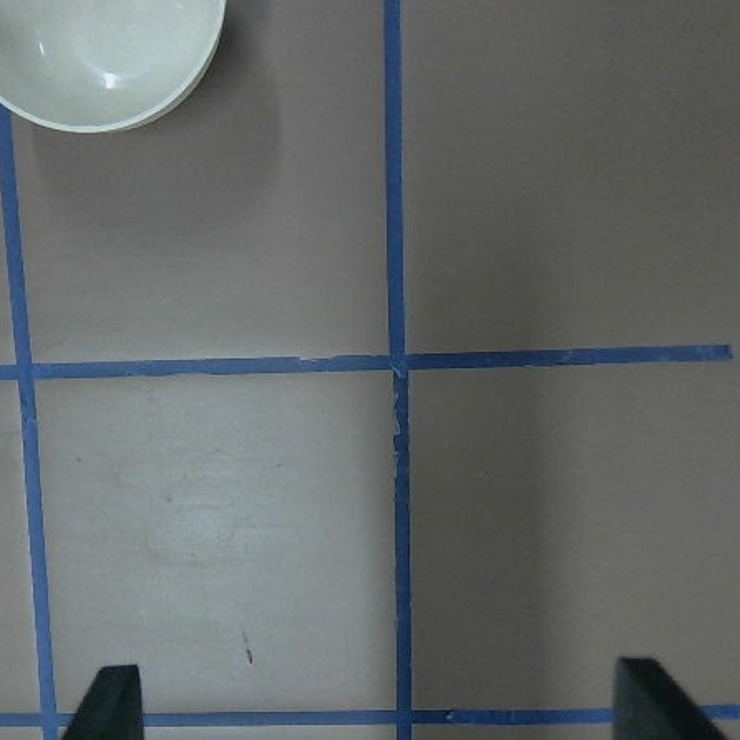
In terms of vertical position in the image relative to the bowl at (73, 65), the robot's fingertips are further down.
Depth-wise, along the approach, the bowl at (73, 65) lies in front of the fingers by 33.5 cm.
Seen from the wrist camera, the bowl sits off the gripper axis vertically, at 22.6 cm up.
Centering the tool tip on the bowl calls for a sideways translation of 16.1 cm to the left.
